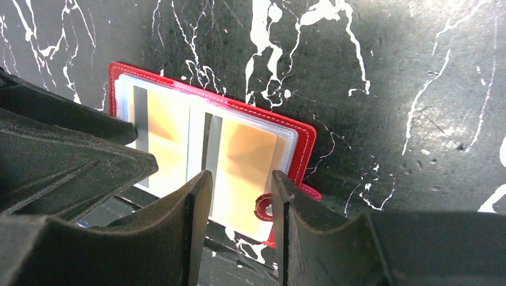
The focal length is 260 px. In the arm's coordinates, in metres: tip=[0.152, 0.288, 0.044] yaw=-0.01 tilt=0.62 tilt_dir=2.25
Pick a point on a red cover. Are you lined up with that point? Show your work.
Red cover: pixel (118, 68)
Where the gripper would land if lowered straight down: (255, 160)
Offset right in the image ≈ -0.111 m
Offset up in the image ≈ 0.053 m
Image right, in the arm's axes = (cos(yaw), sin(yaw)) = (cos(-0.01), sin(-0.01)) = (1.000, -0.010)
Image up, in the arm's axes = (-sin(yaw), cos(yaw)) = (0.010, 1.000)
Move = offset right × image right + offset up × image up = -0.111 × (1.000, -0.010) + 0.053 × (0.010, 1.000) = (-0.110, 0.054) m
New position = tip + move = (0.152, 0.288) + (-0.110, 0.054) = (0.042, 0.342) m
Length of the move = √((-0.110)² + 0.054²) = 0.123 m
Lined up (within 0.02 m)? 0.123 ≥ 0.02, so no
